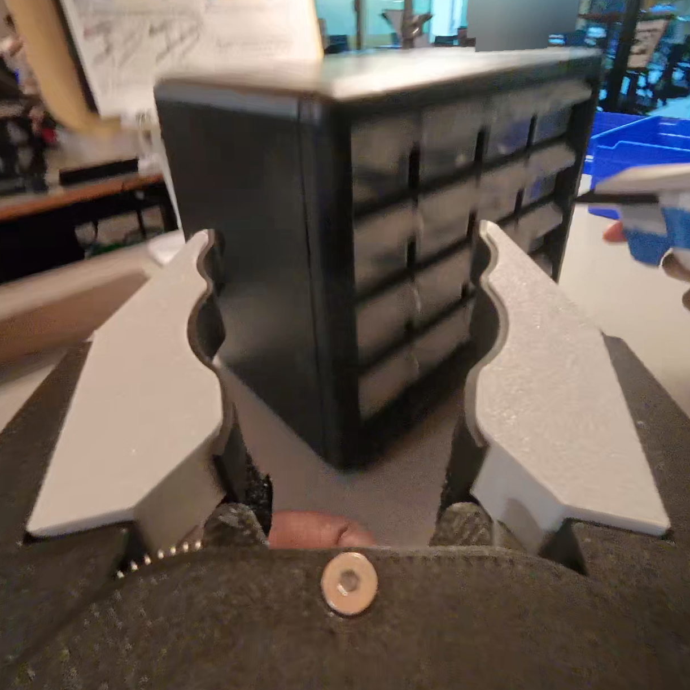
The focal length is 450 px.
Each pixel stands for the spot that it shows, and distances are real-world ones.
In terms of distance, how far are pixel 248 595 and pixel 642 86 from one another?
4961 mm

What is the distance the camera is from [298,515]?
0.857 ft

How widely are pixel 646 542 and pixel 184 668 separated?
56mm

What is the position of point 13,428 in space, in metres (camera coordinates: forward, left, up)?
(0.076, 0.053, -0.012)

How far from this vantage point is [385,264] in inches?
9.42

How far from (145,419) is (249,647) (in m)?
0.039

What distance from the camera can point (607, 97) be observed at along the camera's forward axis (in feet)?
4.599

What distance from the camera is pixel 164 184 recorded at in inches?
65.26

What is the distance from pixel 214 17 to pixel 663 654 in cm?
60.6

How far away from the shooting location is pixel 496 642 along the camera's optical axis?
0.051 m

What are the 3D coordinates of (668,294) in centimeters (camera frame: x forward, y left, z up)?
(43.5, -31.3, 5.4)

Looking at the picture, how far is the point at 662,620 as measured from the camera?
5.6 cm

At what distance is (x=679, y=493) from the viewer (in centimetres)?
6.7

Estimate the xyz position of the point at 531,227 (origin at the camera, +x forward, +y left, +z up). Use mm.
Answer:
(333, -141, 92)

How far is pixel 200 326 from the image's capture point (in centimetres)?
9.7

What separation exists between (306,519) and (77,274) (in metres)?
0.423

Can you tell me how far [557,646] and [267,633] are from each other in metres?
0.029

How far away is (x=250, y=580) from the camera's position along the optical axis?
0.055 metres
